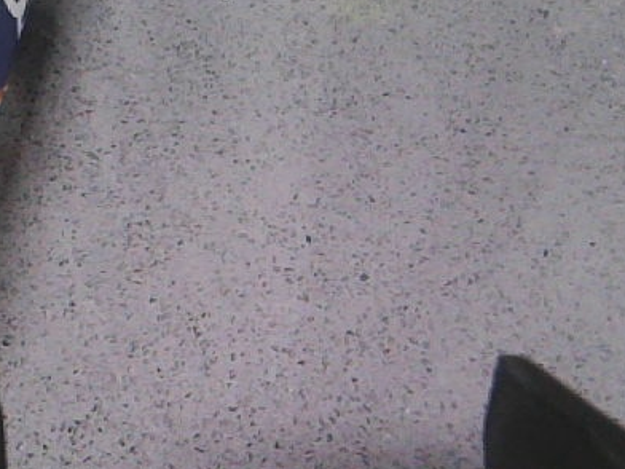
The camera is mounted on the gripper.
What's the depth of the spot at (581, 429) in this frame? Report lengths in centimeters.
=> Around 10 cm
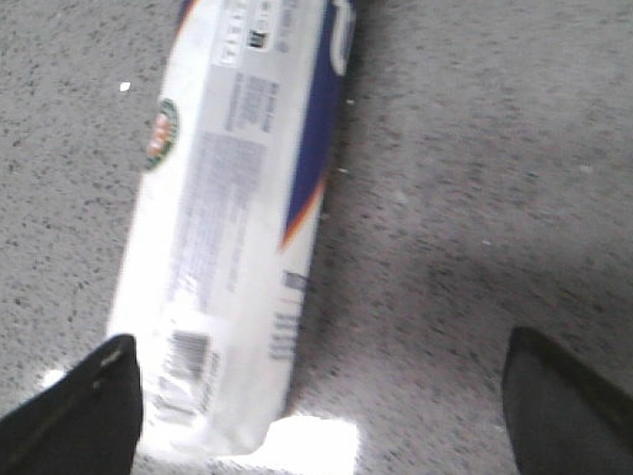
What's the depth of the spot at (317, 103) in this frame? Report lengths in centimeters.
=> Around 24 cm
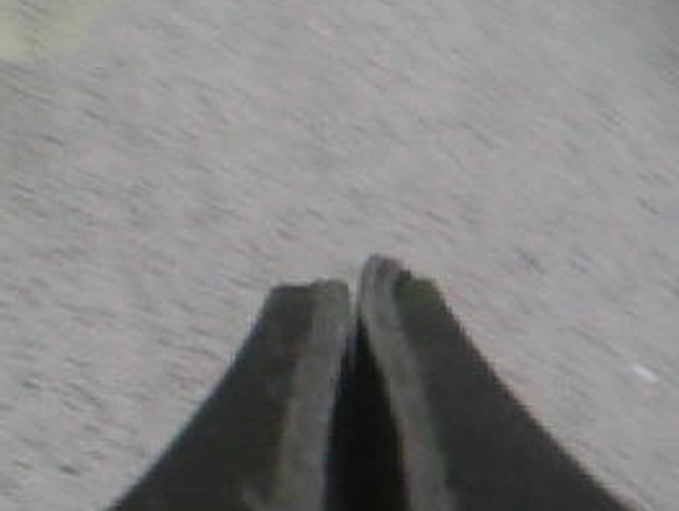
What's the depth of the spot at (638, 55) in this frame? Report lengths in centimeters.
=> Around 42 cm
